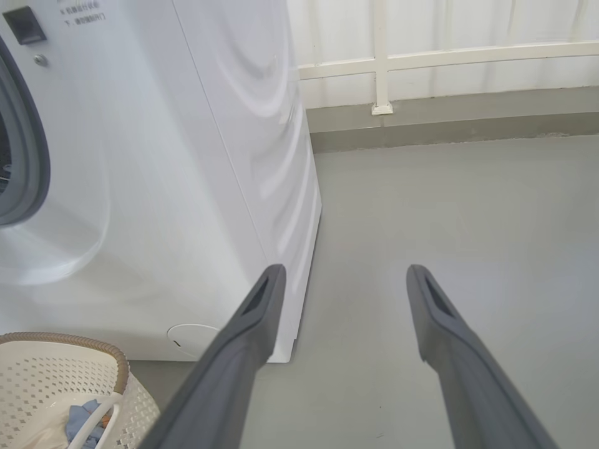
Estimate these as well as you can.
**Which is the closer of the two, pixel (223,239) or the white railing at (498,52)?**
pixel (223,239)

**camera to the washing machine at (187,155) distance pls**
0.236 m

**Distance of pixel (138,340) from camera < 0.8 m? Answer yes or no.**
yes

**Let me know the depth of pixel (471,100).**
0.908 m

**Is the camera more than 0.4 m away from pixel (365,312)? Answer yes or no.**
yes

